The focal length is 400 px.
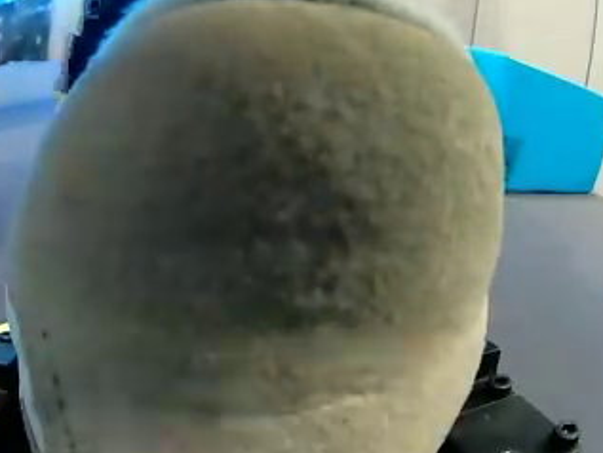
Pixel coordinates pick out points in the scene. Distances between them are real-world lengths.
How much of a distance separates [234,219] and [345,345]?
0.022m

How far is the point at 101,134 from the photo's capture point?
0.043 m

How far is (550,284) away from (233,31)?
0.943ft

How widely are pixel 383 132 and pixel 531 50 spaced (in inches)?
93.67

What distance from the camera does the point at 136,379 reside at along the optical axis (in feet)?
0.153

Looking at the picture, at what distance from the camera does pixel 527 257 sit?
0.278m

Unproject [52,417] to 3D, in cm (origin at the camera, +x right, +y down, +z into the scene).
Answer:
(-3.6, 3.2, 4.8)

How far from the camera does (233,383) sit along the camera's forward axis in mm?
48

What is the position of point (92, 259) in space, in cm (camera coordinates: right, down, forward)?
(-2.6, 0.5, 4.5)

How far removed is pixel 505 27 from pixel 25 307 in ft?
8.068

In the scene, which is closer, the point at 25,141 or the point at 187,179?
the point at 187,179

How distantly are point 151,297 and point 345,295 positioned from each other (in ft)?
0.078

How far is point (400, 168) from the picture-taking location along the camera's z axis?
49 millimetres

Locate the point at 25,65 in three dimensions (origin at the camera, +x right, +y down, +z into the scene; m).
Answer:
(-0.526, -0.301, 0.592)

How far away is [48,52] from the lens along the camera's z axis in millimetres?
1613

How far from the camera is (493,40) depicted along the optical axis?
1.948 metres

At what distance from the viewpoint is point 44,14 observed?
1.505 metres

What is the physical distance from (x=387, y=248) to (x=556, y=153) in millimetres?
494

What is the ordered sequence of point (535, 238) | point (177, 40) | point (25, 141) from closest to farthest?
point (177, 40) < point (25, 141) < point (535, 238)

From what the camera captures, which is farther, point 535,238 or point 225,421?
point 535,238

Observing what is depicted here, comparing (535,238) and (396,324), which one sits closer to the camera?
(396,324)

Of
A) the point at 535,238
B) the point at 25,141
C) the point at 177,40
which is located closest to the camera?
the point at 177,40

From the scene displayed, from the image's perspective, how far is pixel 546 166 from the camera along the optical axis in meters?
0.428
